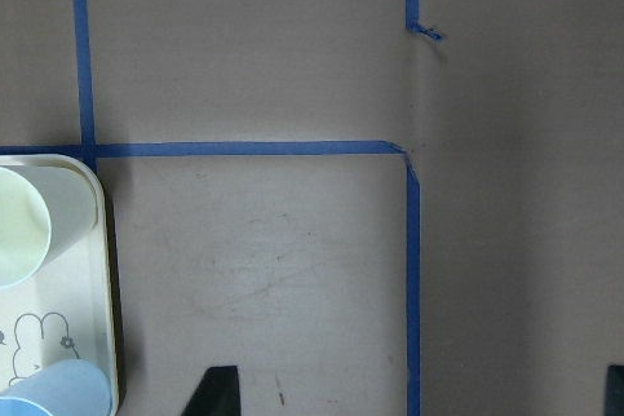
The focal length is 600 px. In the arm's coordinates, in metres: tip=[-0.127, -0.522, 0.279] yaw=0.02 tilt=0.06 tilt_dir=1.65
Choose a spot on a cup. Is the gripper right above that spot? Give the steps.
Cup: at (26, 212)
Spot straight below the gripper: (403, 217)
Error right in the picture ≈ -0.283 m
Error up in the picture ≈ 0.011 m
Picture right, in the arm's axes = (cos(yaw), sin(yaw)) = (cos(0.02), sin(0.02)) = (1.000, 0.020)
Picture up, in the arm's axes = (-sin(yaw), cos(yaw)) = (-0.020, 1.000)
Move = error right × picture right + error up × picture up = -0.283 × (1.000, 0.020) + 0.011 × (-0.020, 1.000) = (-0.283, 0.005) m
New position = tip + move = (-0.127, -0.522) + (-0.283, 0.005) = (-0.410, -0.517) m
Distance to move = √((-0.283)² + 0.005²) = 0.283 m
Lined up (within 0.02 m)? 0.283 ≥ 0.02, so no
